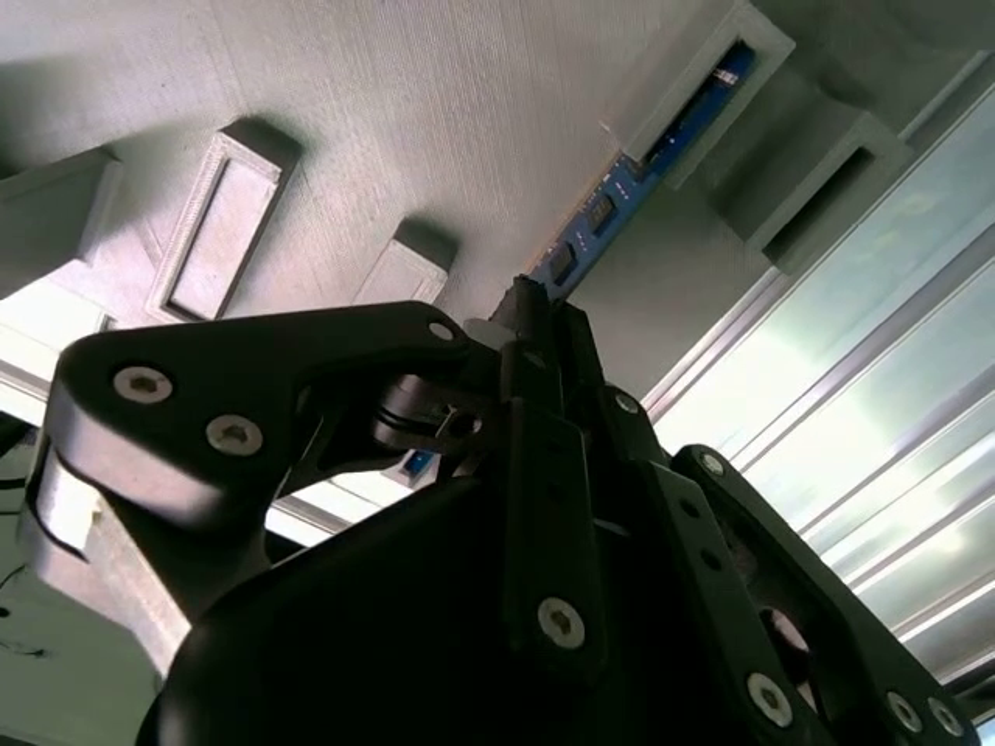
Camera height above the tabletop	15.8 centimeters
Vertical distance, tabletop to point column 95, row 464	10.8 centimeters
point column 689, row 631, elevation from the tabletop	11.5 centimeters
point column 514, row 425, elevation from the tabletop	8.4 centimeters
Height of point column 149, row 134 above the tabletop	0.0 centimeters
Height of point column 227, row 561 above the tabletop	11.4 centimeters
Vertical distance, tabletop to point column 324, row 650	12.5 centimeters
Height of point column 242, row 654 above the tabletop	12.7 centimeters
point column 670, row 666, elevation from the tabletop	11.7 centimeters
